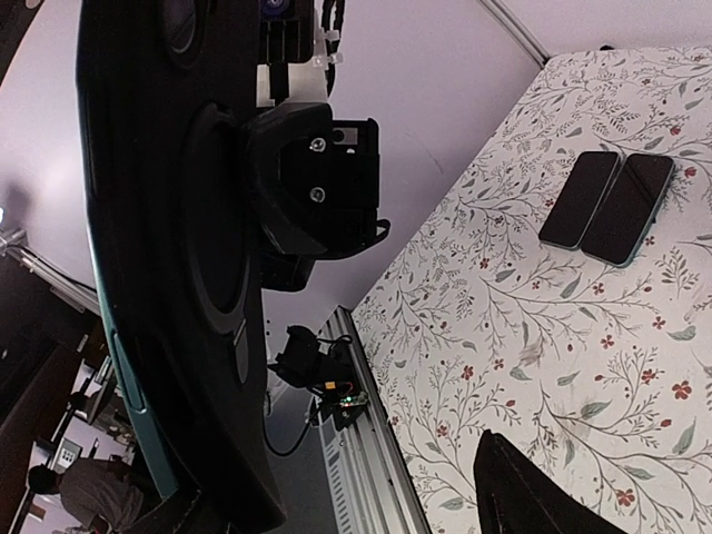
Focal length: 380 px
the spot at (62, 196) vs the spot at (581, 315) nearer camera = spot at (581, 315)
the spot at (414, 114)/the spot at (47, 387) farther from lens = spot at (47, 387)
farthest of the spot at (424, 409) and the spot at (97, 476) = spot at (97, 476)
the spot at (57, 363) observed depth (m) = 3.490
